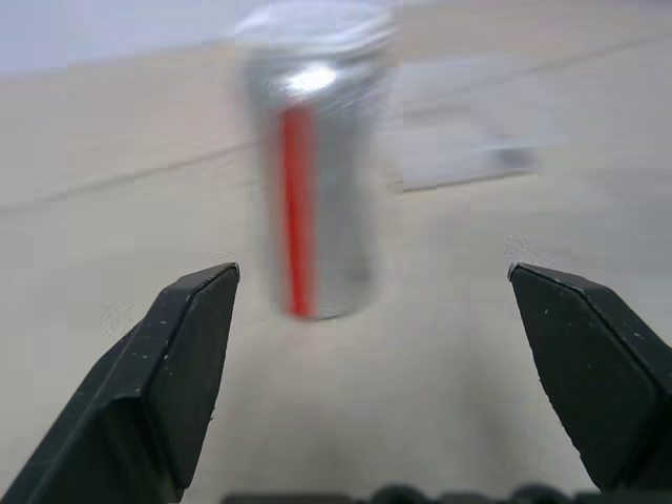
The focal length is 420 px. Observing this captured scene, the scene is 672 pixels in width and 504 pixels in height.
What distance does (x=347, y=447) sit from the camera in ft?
0.448

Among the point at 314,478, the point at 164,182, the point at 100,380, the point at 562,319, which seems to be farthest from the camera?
the point at 164,182

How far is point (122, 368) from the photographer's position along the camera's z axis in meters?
0.061

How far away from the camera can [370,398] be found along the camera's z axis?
15.0cm

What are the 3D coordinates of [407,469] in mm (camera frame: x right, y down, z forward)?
(22, 70, 130)

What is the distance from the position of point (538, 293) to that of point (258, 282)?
13.7 cm

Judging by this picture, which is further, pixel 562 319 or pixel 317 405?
pixel 317 405

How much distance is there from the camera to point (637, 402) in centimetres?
6.2

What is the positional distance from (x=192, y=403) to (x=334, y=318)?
0.372 ft

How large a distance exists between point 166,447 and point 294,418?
3.34 inches

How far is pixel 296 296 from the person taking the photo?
0.540 ft

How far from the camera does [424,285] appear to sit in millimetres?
192

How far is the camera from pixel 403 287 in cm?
19.2

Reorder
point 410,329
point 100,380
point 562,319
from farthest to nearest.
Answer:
point 410,329 → point 562,319 → point 100,380

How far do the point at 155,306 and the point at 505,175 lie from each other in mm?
242

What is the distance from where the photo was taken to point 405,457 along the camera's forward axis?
13.3 centimetres

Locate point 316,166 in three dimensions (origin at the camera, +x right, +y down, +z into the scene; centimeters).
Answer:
(-0.7, -2.7, 13.5)

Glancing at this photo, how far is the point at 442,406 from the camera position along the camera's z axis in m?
0.140

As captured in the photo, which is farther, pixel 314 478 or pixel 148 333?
pixel 314 478

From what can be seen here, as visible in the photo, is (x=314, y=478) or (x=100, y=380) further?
(x=314, y=478)

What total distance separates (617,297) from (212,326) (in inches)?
3.02

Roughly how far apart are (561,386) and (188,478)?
2.85 inches

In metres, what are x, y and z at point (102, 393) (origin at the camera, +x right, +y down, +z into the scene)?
(-0.033, 0.020, 0.058)
